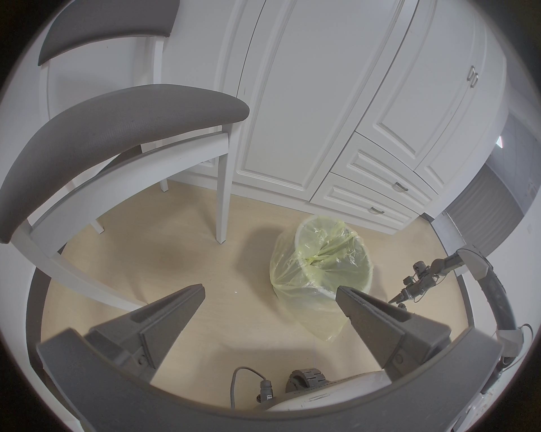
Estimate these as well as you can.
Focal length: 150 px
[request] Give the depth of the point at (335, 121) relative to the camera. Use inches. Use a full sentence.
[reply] In this image, the depth of the point at (335, 121) is roughly 15.7 inches.
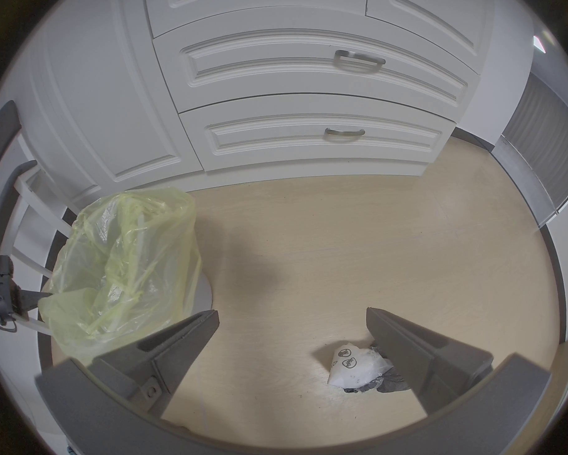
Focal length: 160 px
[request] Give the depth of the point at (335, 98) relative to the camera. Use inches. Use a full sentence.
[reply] In this image, the depth of the point at (335, 98) is roughly 11.5 inches.
